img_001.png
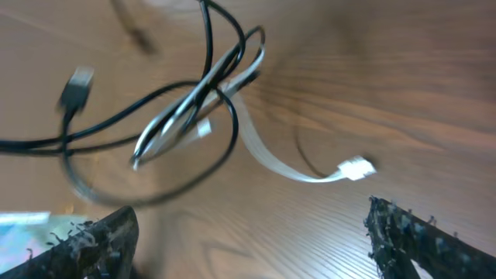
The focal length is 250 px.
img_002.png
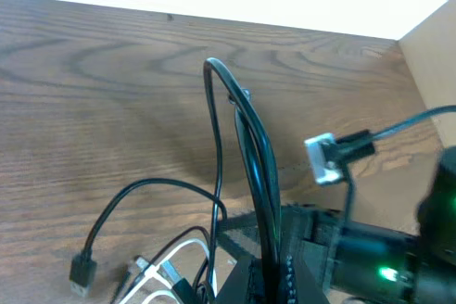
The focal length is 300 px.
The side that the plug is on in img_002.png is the left.
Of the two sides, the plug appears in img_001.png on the right.
